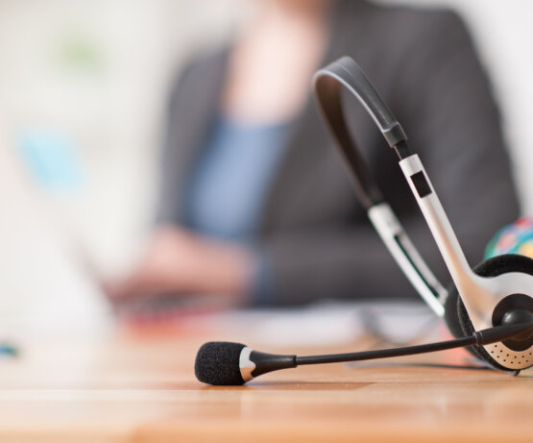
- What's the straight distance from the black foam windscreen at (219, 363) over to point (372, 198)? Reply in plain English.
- They're about 5.5 inches apart.
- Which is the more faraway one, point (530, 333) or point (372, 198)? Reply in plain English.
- I think point (372, 198).
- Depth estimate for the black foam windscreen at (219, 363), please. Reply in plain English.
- Depth: 18.2 inches.
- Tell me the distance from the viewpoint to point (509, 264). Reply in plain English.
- I'd estimate 18.4 inches.
